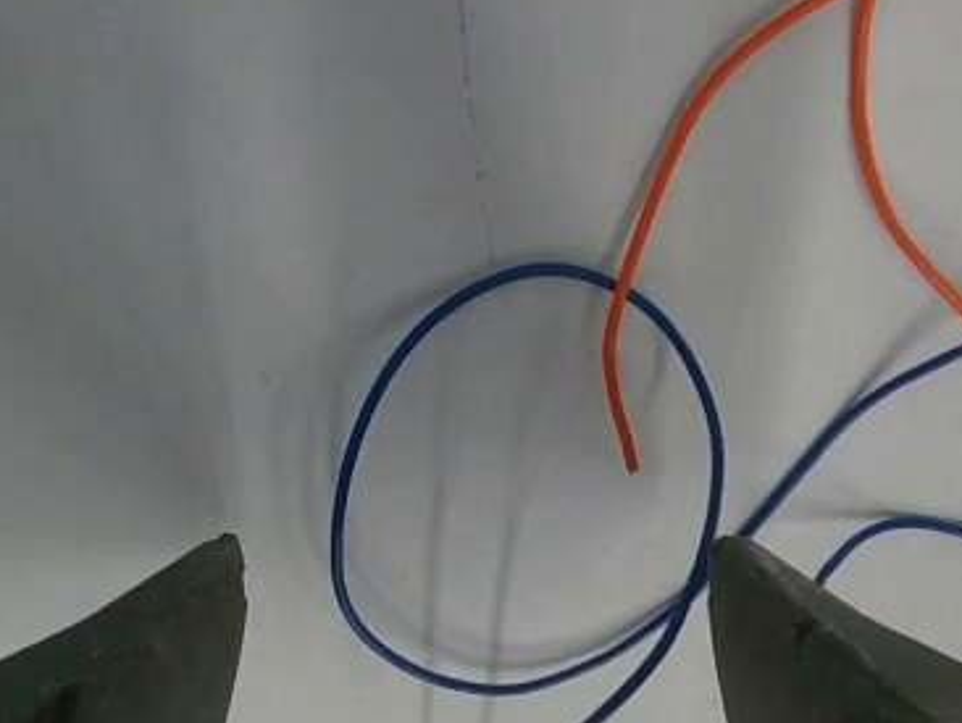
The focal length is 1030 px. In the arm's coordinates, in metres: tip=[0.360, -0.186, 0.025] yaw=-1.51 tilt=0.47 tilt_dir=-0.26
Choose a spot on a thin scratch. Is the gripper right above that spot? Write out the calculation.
Thin scratch: at (471, 119)
Spot straight below the gripper: (459, 520)
Gap right in the image: about 0.002 m
Gap up in the image: about 0.060 m
Image right, in the arm's axes = (cos(yaw), sin(yaw)) = (cos(-1.51), sin(-1.51)) = (0.061, -0.998)
Image up, in the arm's axes = (-sin(yaw), cos(yaw)) = (0.998, 0.061)
Move = gap right * image right + gap up * image up = 0.002 * (0.061, -0.998) + 0.060 * (0.998, 0.061) = (0.060, 0.002) m
New position = tip + move = (0.360, -0.186) + (0.060, 0.002) = (0.420, -0.184) m
Distance to move = sqrt(0.060^2 + 0.002^2) = 0.060 m
Lined up (within 0.02 m)? 0.060 >= 0.02, so no
